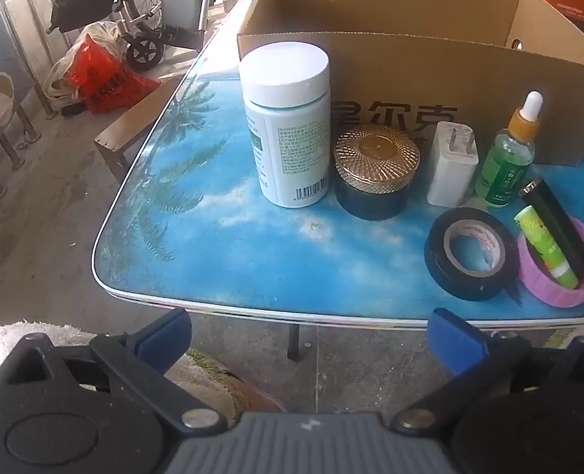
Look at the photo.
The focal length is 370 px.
The additional distance from the camera to the spot at pixel (352, 261), beyond the spot at pixel (458, 385), is 0.17 metres.
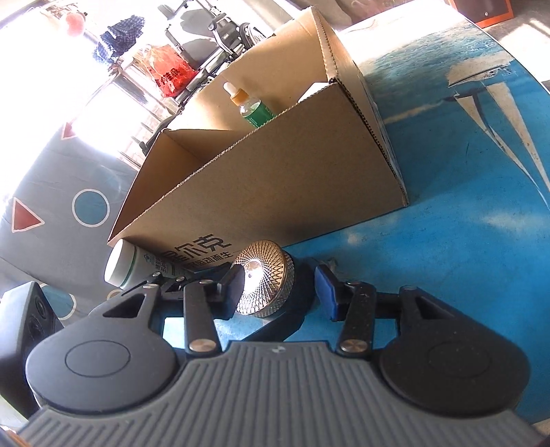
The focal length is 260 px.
The additional distance from the camera to the spot at pixel (113, 120), beyond the spot at pixel (327, 110), is 1.30 metres.
